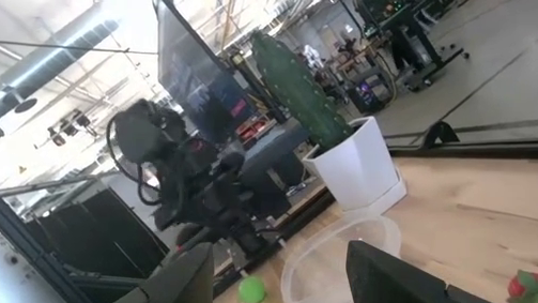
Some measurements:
Determine the displacement, expressed in the gripper frame, that brings the fingertips to the red toy strawberry at (536,292).
20.7 cm right / 10.6 cm down / 12.2 cm forward
